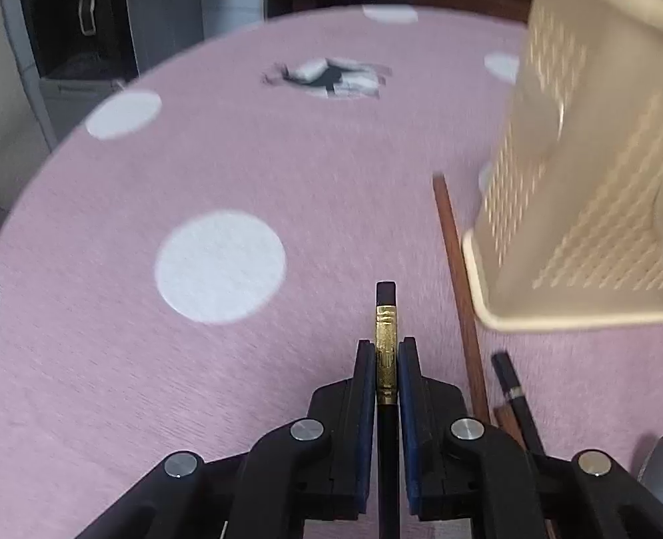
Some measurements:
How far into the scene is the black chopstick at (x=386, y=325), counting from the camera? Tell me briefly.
Measured from the camera, the black chopstick at (x=386, y=325) is 126 millimetres away.
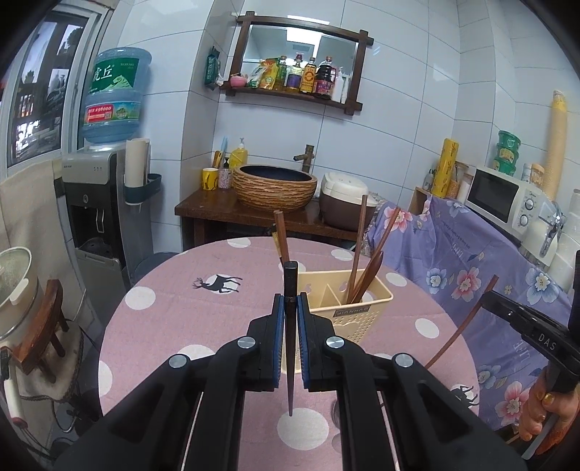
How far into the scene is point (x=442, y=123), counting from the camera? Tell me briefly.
Measured from the camera, point (x=442, y=123) is 1053 millimetres away.
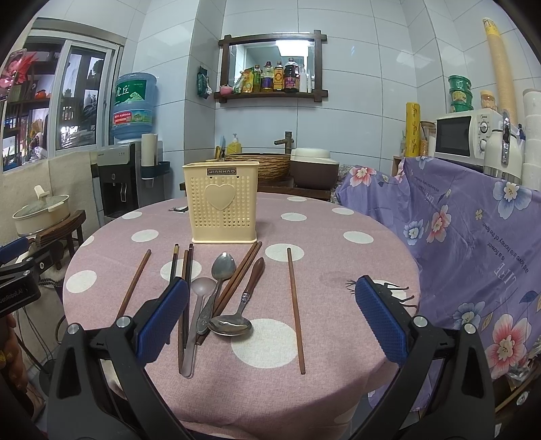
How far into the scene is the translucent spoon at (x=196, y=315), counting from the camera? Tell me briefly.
Measured from the camera, the translucent spoon at (x=196, y=315) is 220 millimetres away.
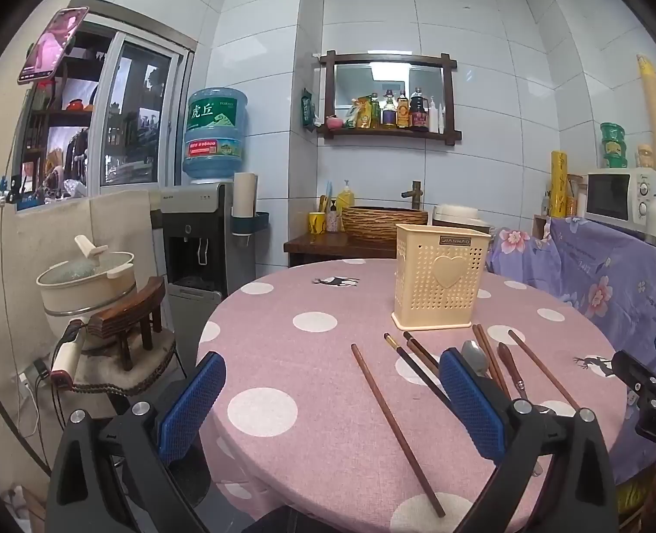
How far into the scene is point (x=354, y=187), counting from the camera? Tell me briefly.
Measured from the camera, point (x=354, y=187) is 1413 millimetres away.
